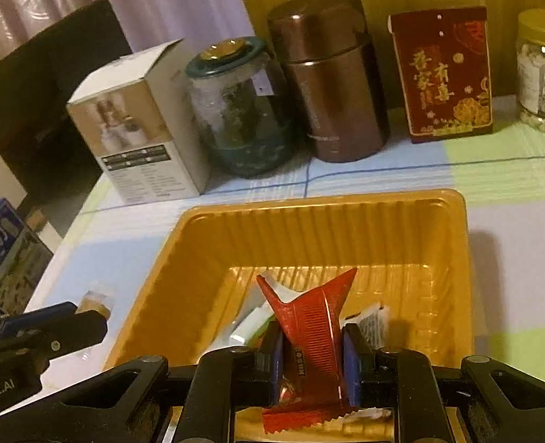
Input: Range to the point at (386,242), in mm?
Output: Around 341 millimeters
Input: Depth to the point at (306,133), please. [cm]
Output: Around 49.3 centimeters
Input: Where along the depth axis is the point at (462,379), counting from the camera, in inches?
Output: Around 3.1 inches
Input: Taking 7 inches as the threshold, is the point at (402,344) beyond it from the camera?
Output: Yes
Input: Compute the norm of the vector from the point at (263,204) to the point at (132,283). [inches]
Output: Around 7.8 inches
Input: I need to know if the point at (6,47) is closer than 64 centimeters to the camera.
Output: No
